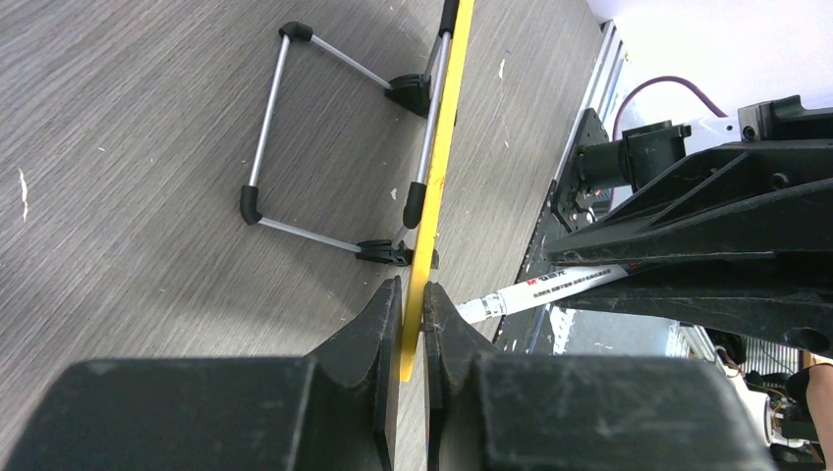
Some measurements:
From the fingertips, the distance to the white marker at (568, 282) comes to 0.060 meters.
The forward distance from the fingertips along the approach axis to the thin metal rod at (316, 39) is 0.246 meters.
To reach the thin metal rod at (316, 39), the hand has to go left.
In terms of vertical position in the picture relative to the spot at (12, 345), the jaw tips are further up.
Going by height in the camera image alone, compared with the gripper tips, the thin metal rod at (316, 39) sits higher.
